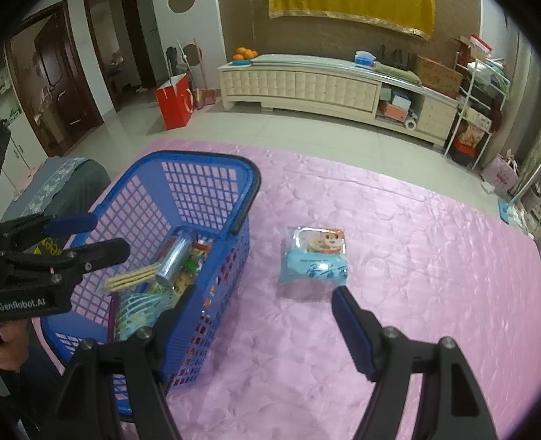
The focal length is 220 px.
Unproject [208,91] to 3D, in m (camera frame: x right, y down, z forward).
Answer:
(-0.569, -1.215, 1.744)

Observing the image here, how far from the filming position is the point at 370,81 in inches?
42.38

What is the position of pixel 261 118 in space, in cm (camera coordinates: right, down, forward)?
(-6.5, -72.7, 144.9)

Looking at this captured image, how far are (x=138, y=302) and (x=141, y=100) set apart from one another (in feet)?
10.165

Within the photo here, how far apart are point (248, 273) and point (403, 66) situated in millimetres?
1702

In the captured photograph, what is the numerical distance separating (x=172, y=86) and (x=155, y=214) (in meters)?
1.383

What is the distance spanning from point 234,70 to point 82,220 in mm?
1564

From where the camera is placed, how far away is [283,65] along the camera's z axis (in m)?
1.178

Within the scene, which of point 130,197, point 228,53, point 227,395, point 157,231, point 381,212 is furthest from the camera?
point 228,53

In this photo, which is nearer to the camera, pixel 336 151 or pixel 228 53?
pixel 336 151

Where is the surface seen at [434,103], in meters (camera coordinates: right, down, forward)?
(1.072, -0.781, 0.982)

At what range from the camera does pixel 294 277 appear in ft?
0.822

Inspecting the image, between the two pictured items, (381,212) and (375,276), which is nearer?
(375,276)

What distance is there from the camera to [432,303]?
232 millimetres

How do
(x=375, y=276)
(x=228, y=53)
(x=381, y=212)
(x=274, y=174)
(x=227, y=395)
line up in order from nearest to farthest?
(x=227, y=395) → (x=375, y=276) → (x=381, y=212) → (x=274, y=174) → (x=228, y=53)

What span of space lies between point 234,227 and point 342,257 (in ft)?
0.482

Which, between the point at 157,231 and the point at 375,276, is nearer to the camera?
the point at 375,276

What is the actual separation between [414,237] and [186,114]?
5.574 ft

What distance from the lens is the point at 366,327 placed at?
0.074 m

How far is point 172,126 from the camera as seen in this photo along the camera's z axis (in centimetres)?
145.5

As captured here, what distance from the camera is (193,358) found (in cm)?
17.0

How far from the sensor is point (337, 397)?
177 mm

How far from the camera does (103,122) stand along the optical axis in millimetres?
2004
